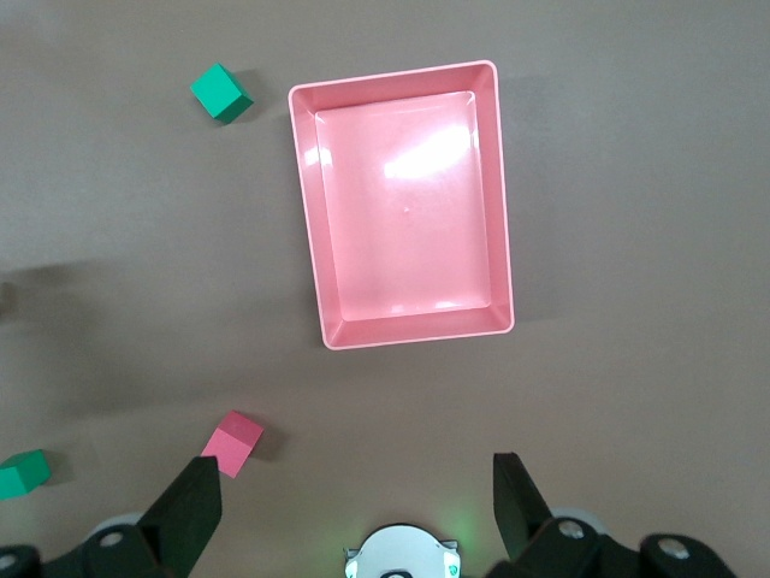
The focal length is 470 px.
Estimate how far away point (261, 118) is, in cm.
63.7
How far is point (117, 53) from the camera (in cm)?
62.8
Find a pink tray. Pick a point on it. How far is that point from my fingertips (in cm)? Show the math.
Where the fingertips would meet: pixel (357, 460), depth ≈ 16.4 cm
Pink tray: pixel (400, 151), depth ≈ 63.8 cm
Forward = object depth - fingertip depth = 63.8 - 16.4 = 47.4 cm
Right of the fingertips ≈ 2.8 cm
Down from the fingertips ≈ -25.1 cm
Straight-line distance = √(forward² + right² + down²) = √(47.4² + 2.8² + (-25.1)²) = 53.7 cm
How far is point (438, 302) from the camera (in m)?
0.68
